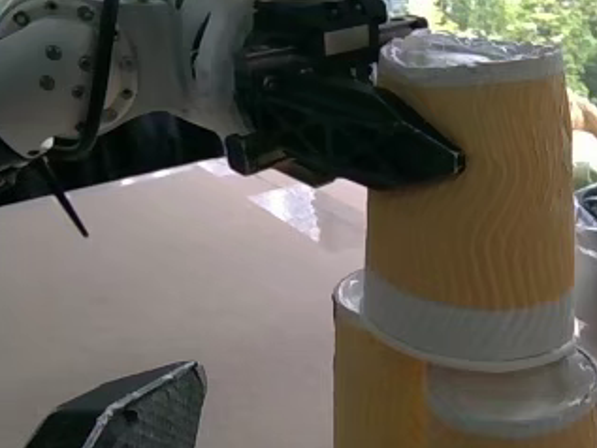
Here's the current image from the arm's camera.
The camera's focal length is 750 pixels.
1. farther from camera: the spot at pixel (217, 16) or the spot at pixel (234, 262)?
spot at pixel (234, 262)
2. What is the depth value of the spot at pixel (80, 324)? (in millimeters) Roughly is fine.
484
3. So how far away from us is the spot at pixel (509, 260) in this picture? (in millimeters) Roughly is fine.
198
4. The spot at pixel (127, 422) and the spot at pixel (501, 153): which one is nearer to the camera?
spot at pixel (127, 422)
